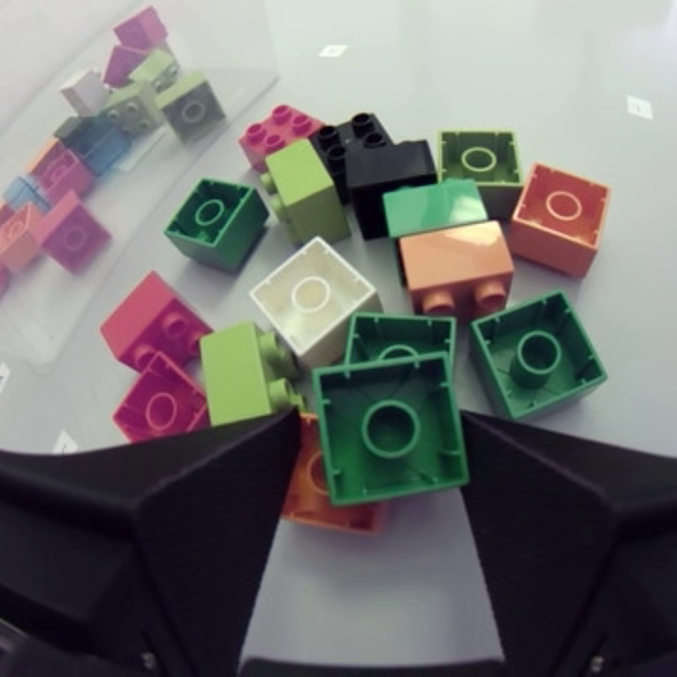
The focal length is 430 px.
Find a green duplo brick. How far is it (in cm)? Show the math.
Position in the image: (393, 448)
Edge pixels: (379, 361), (400, 495)
Span in pixels = sqrt((400 - 379)^2 + (495 - 361)^2) = 136 px
Real span: about 3.3 cm
Distance from the camera = focal length * real span / span in pixels = 430 * 3.3 / 136 = 10.4 cm
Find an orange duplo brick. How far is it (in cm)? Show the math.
Position in the image: (456, 256)
Edge pixels: (406, 283), (511, 264)
Span in pixels = sqrt((511 - 406)^2 + (283 - 264)^2) = 107 px
Real span: about 3.2 cm
Distance from the camera = focal length * real span / span in pixels = 430 * 3.2 / 107 = 12.9 cm
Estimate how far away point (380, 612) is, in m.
0.108
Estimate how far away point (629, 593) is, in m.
0.031
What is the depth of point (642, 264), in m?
0.145
